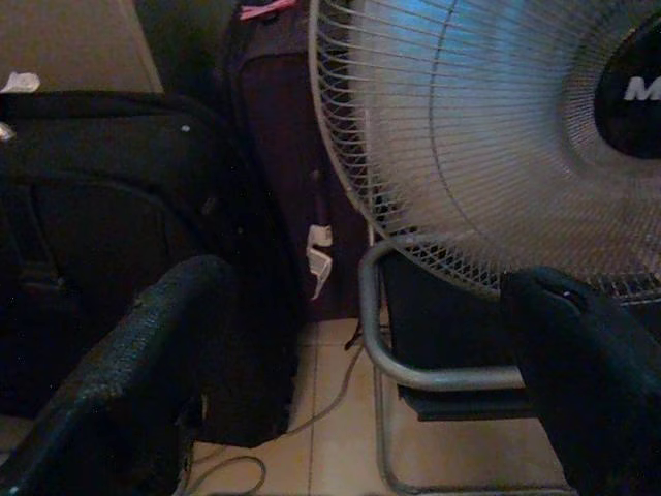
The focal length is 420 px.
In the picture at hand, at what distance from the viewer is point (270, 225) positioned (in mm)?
693

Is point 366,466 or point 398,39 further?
point 366,466

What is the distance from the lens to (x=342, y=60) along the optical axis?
0.288 m

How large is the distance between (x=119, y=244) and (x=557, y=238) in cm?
43.7

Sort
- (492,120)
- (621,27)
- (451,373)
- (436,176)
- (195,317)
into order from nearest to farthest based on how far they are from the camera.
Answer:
(195,317) < (621,27) < (492,120) < (436,176) < (451,373)

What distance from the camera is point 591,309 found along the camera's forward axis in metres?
0.073

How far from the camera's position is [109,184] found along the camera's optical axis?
418 millimetres

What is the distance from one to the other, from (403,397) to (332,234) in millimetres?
381

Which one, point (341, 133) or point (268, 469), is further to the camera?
point (268, 469)

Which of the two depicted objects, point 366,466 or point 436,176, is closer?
point 436,176

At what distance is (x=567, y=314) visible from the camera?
7.4 cm

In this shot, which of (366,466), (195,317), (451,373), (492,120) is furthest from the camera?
(366,466)

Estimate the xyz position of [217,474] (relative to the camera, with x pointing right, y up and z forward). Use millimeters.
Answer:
(-217, -424, 782)

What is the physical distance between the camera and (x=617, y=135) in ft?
0.865

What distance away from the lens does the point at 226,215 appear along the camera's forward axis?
0.540 meters

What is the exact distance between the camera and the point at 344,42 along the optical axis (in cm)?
28.1

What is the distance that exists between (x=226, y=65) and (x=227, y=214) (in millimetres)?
217

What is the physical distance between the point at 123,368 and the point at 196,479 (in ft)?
2.810

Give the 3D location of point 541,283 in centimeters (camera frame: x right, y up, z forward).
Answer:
(4.2, -0.7, 8.5)

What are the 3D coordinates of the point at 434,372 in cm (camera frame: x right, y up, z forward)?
(10.2, -12.7, 42.7)

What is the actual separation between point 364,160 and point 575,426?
0.955 feet

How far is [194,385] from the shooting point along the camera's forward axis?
3.03 inches

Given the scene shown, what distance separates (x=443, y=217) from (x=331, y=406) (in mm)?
611
